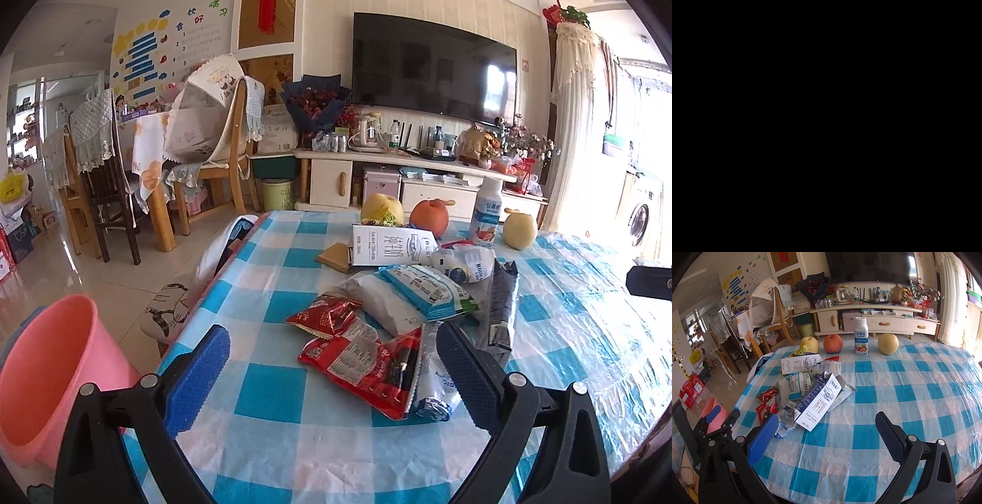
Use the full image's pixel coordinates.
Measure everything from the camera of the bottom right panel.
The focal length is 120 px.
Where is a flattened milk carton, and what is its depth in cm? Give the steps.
Position in the image: (819, 403)
Opposite edges: (799, 425), (835, 376)
Apparent size = sqrt((835 - 799)^2 + (425 - 376)^2) = 61 px
Physical size: about 13.1 cm
Distance from the camera = focal length * physical size / apparent size = 120 * 13.1 / 61 = 25.8 cm
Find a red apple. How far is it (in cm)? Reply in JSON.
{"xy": [832, 343], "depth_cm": 42.9}
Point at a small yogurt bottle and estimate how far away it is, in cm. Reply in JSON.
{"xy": [861, 339], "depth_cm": 37.7}
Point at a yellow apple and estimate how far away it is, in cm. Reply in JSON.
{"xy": [810, 344], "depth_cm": 43.6}
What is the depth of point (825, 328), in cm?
146.7
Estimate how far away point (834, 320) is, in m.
1.368
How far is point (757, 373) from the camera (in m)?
0.463
